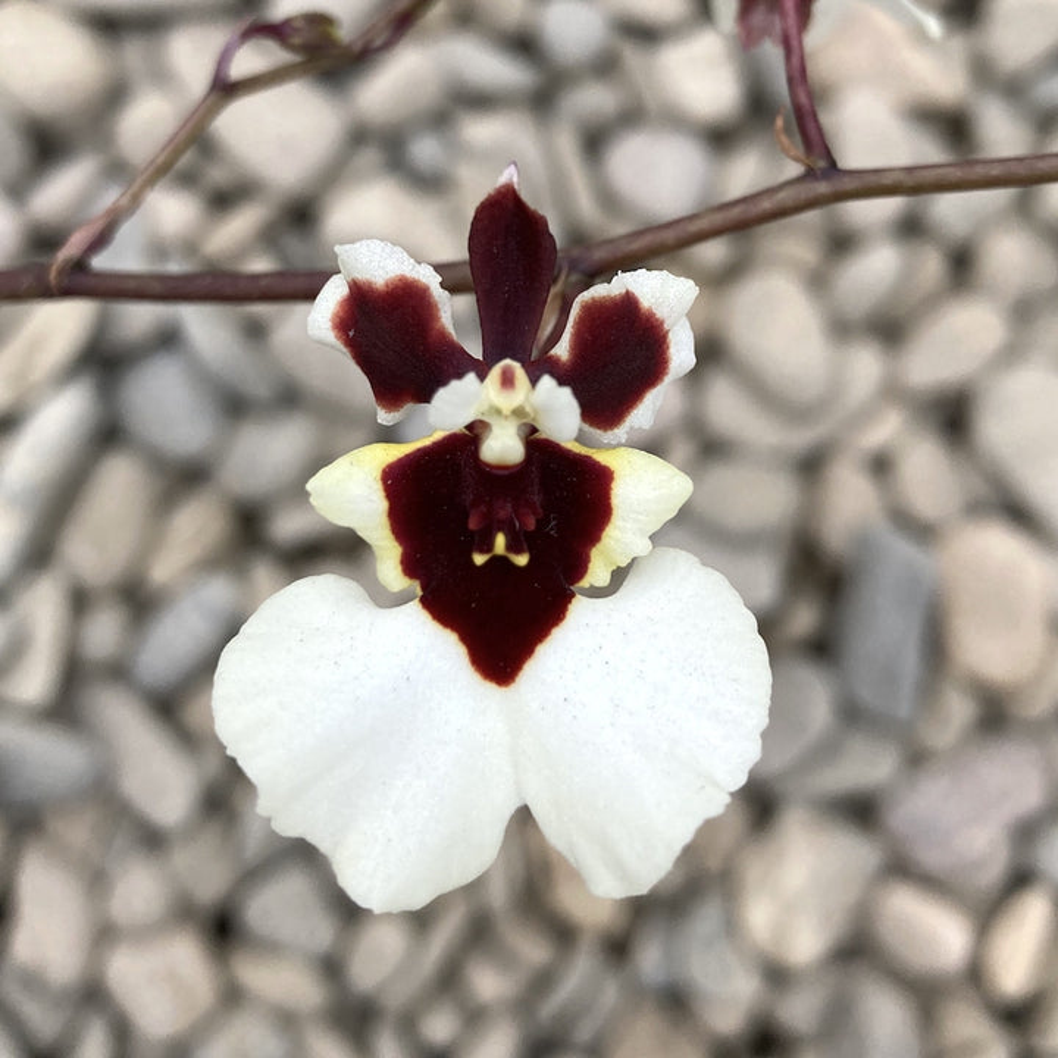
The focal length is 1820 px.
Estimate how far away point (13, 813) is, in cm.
17.3
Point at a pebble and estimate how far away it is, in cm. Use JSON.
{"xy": [885, 623], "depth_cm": 18.0}
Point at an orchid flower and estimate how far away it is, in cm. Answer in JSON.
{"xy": [501, 591], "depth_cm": 10.6}
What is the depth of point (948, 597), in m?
0.183
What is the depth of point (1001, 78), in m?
0.195
